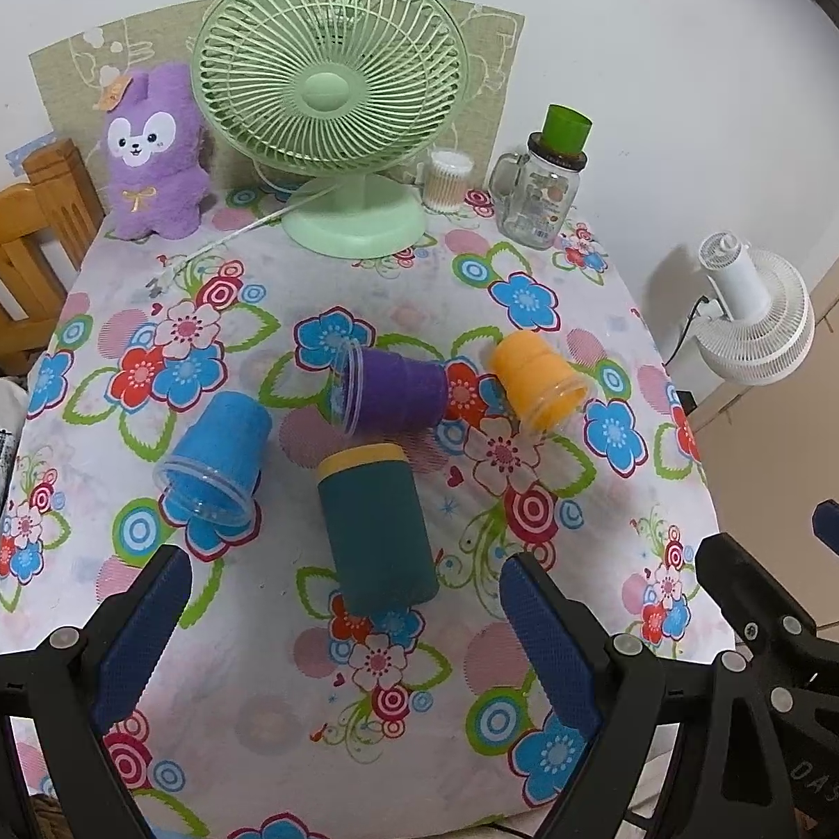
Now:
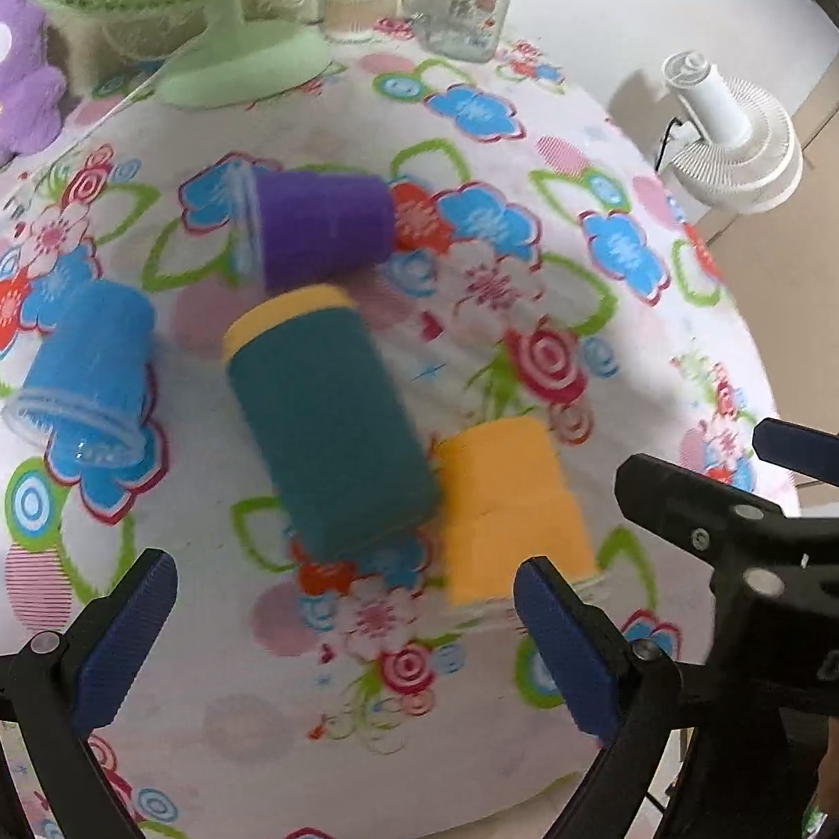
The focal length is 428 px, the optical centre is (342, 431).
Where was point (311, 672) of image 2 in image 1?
[325, 691]
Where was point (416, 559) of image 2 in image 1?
[413, 629]
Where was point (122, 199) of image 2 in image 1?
[249, 319]
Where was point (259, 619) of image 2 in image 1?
[298, 648]
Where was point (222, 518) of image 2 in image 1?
[289, 575]
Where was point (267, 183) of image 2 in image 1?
[368, 359]
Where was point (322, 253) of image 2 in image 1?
[395, 418]
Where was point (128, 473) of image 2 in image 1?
[228, 530]
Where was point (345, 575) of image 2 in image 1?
[363, 630]
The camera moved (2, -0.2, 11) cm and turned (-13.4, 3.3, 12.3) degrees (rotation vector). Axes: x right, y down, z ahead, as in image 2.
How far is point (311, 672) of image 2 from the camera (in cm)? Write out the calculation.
Match in image 1: (325, 691)
Lens distortion: too large to triangulate
Estimated depth ≈ 19.1 cm
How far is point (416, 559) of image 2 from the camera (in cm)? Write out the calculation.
Match in image 1: (413, 629)
Lens distortion: too large to triangulate
Estimated depth ≈ 20.4 cm
